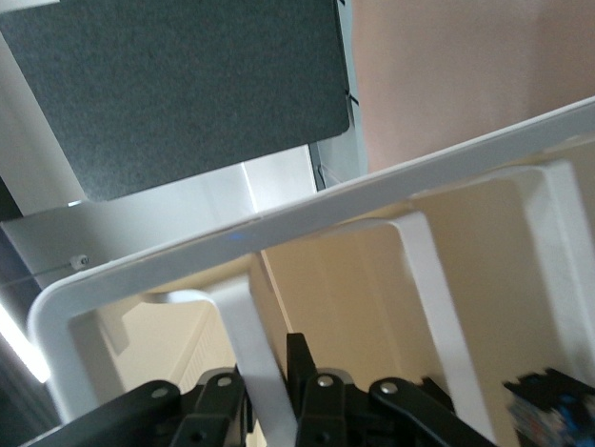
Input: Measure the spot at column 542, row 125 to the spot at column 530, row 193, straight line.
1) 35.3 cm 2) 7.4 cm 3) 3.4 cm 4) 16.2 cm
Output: 3
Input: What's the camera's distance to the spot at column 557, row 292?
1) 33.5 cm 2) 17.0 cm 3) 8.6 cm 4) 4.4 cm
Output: 2
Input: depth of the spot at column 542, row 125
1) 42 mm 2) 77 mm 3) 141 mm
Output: 3
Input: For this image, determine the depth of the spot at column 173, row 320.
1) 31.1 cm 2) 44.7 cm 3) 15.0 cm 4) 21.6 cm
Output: 4
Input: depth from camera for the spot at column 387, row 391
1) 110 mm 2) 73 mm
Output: 1
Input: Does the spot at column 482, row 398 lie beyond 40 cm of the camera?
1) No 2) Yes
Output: 1
